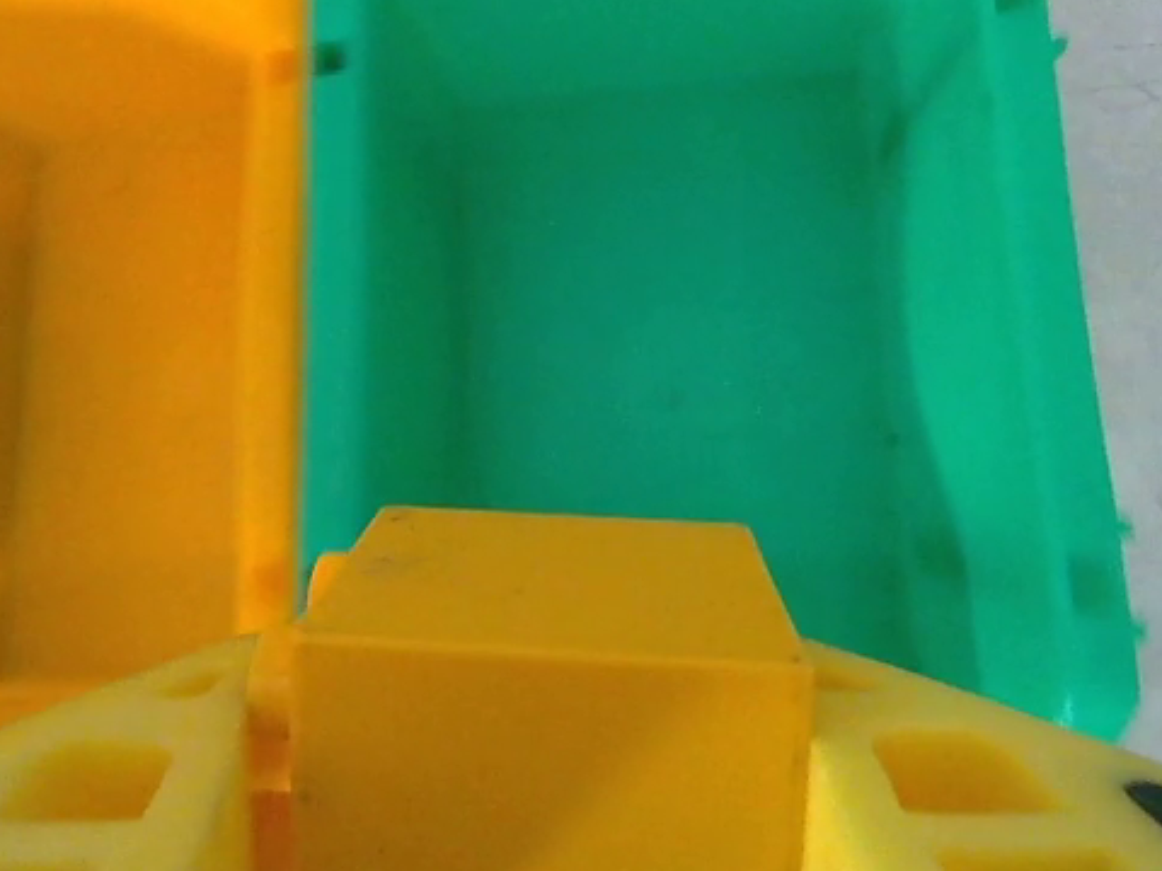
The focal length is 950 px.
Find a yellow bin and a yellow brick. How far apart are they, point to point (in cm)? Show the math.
Yellow bin: pixel (18, 238), depth ≈ 25.2 cm
Yellow brick: pixel (555, 710), depth ≈ 6.7 cm
Gap in the image plane ≈ 14.2 cm
Depth gap = 25.2 − 6.7 = 18.5 cm
Straight-line distance = √(gap in the image plane² + depth gap²) = √(14.2² + 18.5²) = 23.3 cm
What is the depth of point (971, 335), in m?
0.159
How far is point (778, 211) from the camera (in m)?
0.223
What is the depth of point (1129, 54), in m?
0.216
